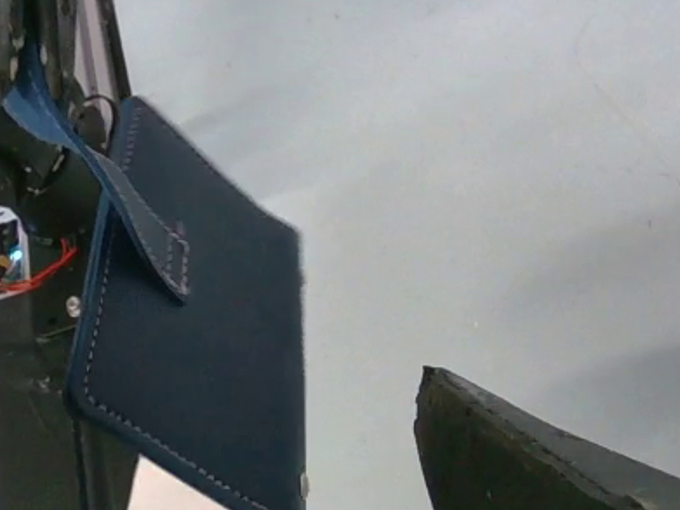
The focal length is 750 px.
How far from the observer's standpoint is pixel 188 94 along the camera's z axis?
588 millimetres

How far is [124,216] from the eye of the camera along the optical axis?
0.542 ft

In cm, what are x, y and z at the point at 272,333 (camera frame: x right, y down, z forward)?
(-1.9, 2.2, 20.5)

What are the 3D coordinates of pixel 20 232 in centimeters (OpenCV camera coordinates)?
(-24.4, -1.8, 54.1)

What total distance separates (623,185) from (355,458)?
0.228 meters

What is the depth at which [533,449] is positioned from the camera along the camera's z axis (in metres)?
0.105

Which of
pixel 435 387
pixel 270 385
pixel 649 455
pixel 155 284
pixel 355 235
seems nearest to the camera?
pixel 435 387

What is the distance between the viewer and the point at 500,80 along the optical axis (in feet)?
1.775

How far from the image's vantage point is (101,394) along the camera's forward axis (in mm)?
147

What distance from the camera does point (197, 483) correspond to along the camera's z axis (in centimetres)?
16.0

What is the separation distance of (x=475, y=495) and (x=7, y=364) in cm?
43.3

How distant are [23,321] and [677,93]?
0.448m

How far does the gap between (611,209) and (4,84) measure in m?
0.407

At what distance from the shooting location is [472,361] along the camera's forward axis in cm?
43.9

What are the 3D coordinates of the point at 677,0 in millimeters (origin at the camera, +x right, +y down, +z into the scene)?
(216, -166, 551)

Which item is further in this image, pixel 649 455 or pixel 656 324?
pixel 656 324

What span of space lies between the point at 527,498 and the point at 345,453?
0.326 metres

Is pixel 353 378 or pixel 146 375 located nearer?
pixel 146 375

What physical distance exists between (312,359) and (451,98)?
21.0 cm

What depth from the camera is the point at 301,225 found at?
1.656 feet

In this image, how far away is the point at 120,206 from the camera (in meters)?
0.165

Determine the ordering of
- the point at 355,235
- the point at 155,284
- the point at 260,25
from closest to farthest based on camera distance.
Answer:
the point at 155,284 < the point at 355,235 < the point at 260,25

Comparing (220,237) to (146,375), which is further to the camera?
(220,237)
